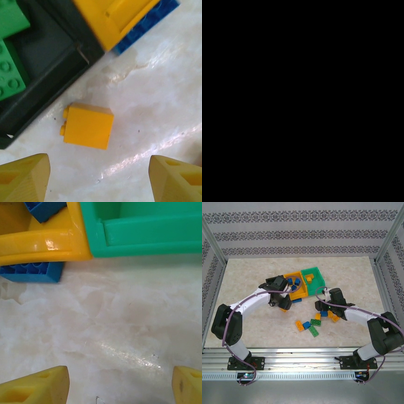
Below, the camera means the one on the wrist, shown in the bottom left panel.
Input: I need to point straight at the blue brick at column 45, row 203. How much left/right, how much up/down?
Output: left by 3.3 inches; up by 3.4 inches
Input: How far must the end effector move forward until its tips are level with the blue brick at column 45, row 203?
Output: 6.6 inches
